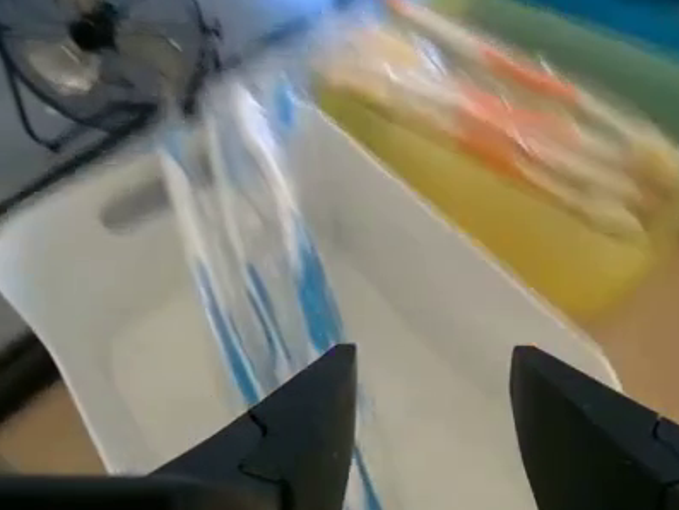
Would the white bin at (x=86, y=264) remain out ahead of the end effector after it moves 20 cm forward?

no

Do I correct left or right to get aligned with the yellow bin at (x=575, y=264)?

right

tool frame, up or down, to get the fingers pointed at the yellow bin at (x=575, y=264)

down

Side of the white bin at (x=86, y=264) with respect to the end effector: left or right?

left

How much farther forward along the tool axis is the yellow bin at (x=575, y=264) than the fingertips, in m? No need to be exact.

roughly 0.13 m

